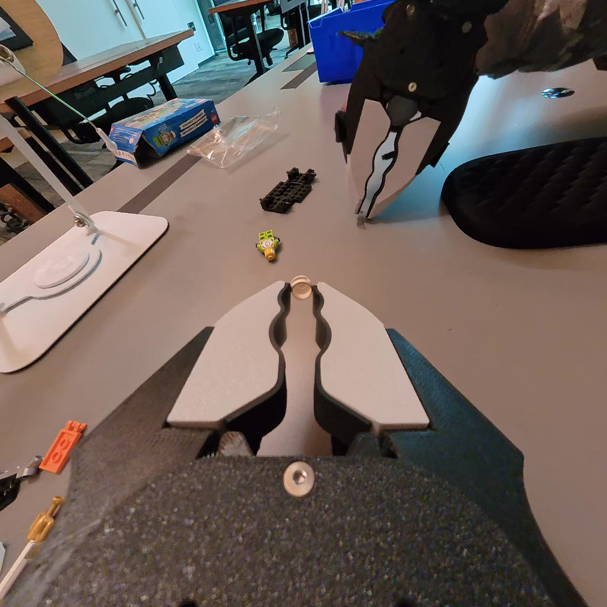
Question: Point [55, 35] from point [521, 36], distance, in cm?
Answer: 42.7 centimetres

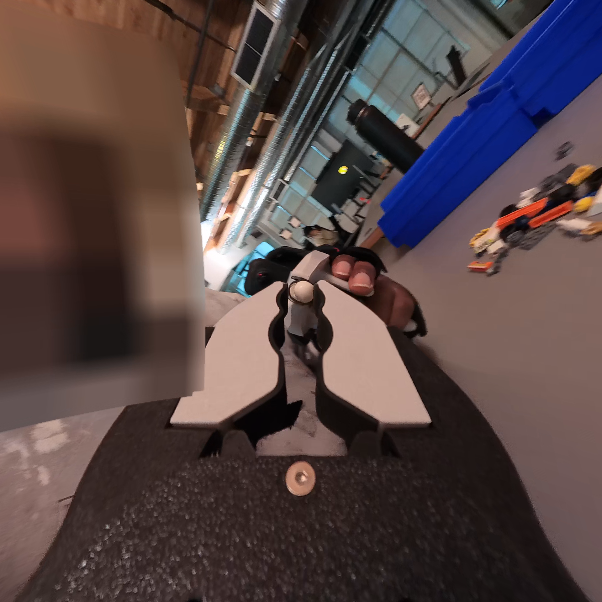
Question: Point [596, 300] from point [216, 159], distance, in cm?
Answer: 428.4 centimetres

